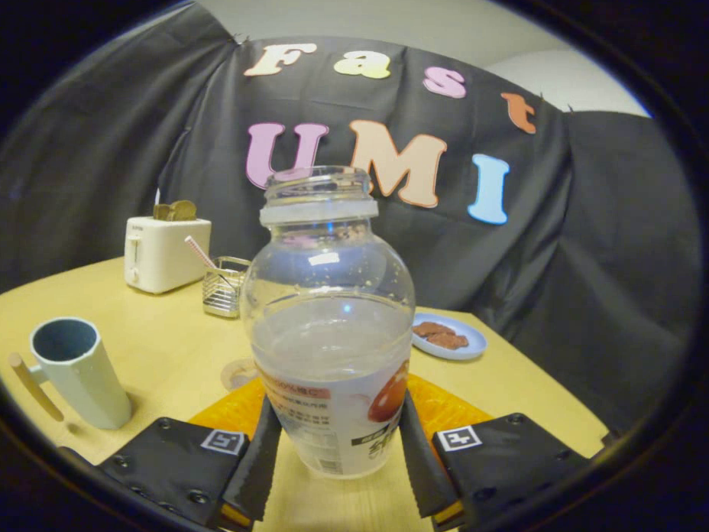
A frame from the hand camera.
Find a wooden table. Give the pixel, then the depth in centimetres.
=> x=169, y=349, 25 centimeters
Find the white toaster and give the pixel.
=> x=162, y=254
What's the distance from my viewpoint to the surface at x=356, y=324? Answer in a sentence.
=> The depth is 8 centimeters.
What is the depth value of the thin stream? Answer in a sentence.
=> I can't tell, because I don't see any thin stream.
